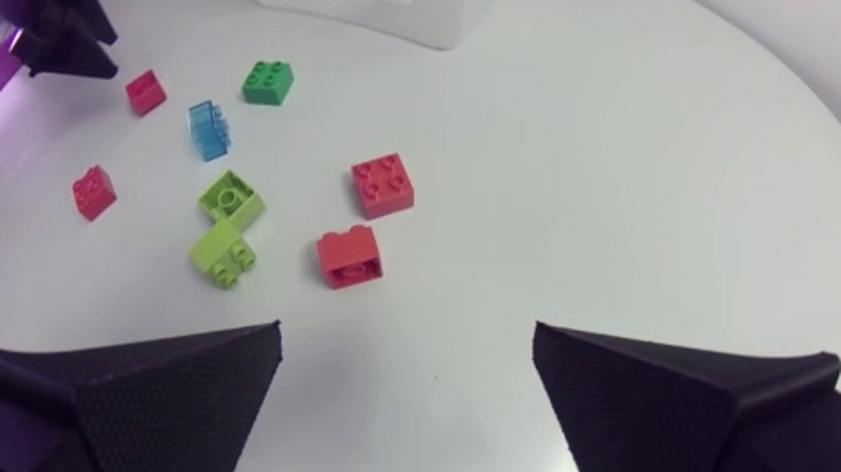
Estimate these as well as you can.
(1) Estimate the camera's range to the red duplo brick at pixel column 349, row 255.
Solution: 21.9 centimeters
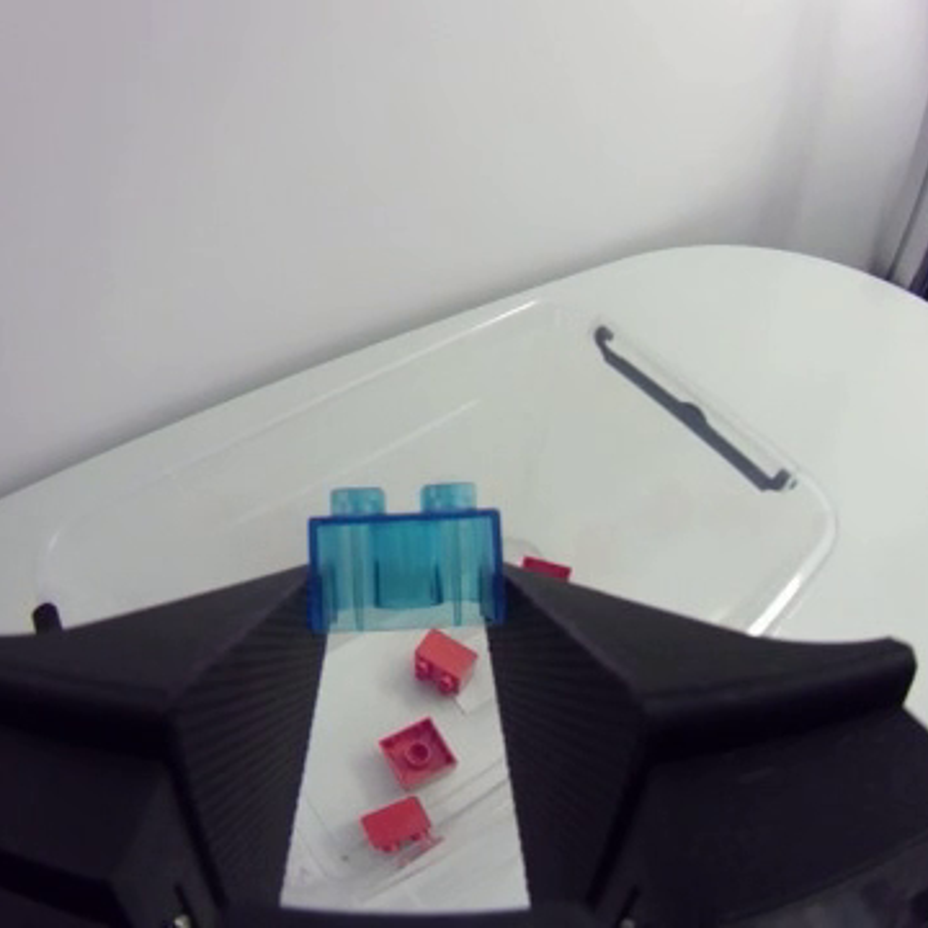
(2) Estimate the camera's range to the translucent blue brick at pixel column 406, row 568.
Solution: 9.5 centimeters
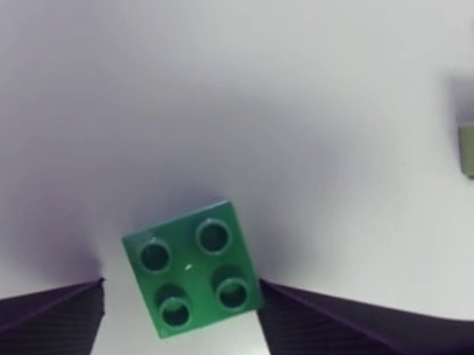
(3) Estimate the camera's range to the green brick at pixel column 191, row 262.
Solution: 9.9 centimeters
